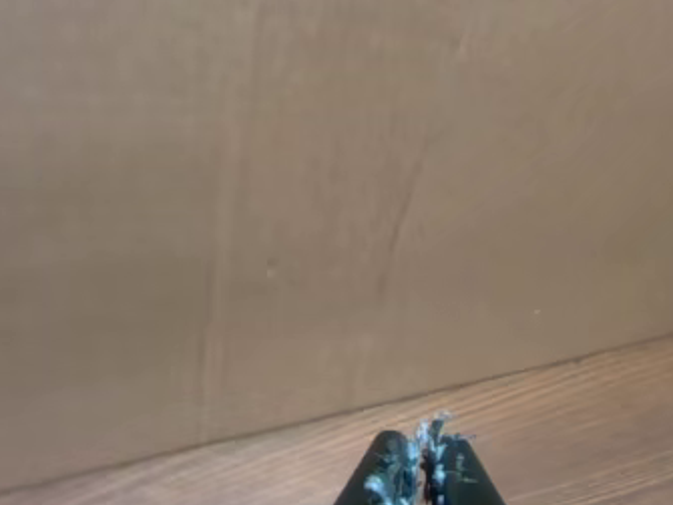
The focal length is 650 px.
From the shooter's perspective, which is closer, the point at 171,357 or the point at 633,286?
the point at 171,357

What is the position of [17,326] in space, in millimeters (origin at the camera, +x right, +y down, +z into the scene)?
(-207, 49, 464)

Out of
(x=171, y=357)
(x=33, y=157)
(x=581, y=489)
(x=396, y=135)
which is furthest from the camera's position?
(x=581, y=489)

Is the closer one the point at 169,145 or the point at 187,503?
the point at 169,145

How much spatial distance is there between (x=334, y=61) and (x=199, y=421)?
1.208ft

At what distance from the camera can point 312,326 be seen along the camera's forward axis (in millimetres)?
566

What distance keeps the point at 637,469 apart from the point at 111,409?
1.756 feet

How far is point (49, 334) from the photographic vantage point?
47.9 cm

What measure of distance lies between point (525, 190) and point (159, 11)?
0.313m

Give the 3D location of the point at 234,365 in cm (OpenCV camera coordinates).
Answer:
(-8.3, 9.4, 57.0)

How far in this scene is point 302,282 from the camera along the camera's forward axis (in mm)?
521

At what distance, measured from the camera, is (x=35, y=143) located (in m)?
0.371

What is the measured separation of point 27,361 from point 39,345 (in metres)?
0.018

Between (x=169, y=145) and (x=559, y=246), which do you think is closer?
(x=169, y=145)

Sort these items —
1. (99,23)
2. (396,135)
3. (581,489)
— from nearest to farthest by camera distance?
(99,23)
(396,135)
(581,489)

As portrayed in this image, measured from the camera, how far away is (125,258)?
44.9 cm

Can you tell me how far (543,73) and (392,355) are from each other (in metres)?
0.315

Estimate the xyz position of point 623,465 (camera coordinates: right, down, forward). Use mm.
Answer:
(315, 235, 684)

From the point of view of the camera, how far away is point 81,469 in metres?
0.607

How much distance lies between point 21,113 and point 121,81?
0.052m

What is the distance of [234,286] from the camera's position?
0.500 meters

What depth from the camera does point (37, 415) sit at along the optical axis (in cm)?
53.7

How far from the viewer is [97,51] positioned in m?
0.344
